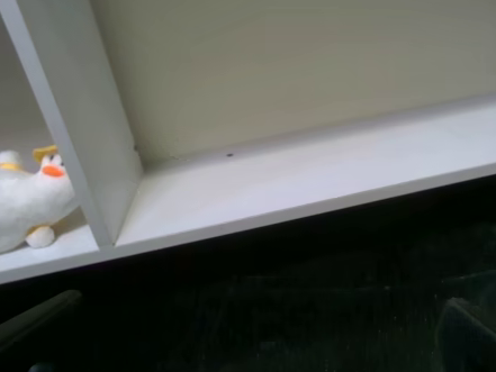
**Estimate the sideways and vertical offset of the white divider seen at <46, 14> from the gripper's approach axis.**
Left 6.6 inches, up 2.3 inches

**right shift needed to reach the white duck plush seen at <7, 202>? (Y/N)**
N

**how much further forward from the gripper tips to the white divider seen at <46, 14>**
Around 8.9 inches

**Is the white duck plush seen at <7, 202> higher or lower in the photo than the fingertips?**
Higher

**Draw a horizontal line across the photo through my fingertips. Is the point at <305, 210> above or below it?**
Above

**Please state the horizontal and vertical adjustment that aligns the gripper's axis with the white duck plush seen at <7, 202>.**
Left 8.7 inches, down 3.3 inches

